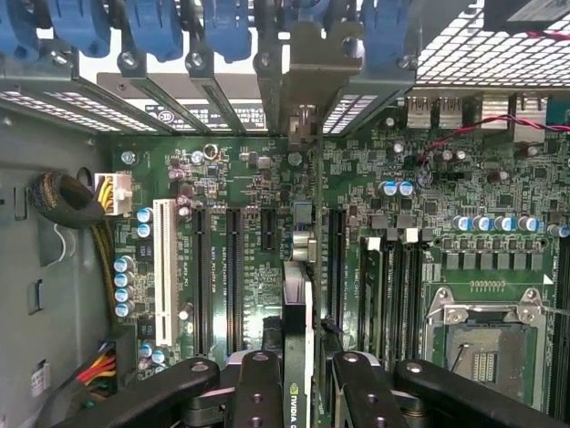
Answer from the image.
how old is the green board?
Can't tell its age from the photo.
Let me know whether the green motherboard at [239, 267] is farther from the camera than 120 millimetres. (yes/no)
Yes.
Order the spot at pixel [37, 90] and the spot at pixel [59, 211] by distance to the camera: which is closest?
The spot at pixel [37, 90].
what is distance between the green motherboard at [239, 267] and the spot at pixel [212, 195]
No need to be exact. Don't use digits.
Forty-seven millimetres.
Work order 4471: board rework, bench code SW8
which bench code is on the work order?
Bench code SW8
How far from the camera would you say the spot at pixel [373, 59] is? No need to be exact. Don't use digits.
One hundred three millimetres.
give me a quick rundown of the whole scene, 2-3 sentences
The view is inside an open metal computer case with a green circuit board full of slots, capacitors and a processor socket. Blue clips line the slot brackets at the top, and bundled cables run down the left side. Black gripper fingers reach in from the bottom.
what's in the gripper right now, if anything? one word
Card
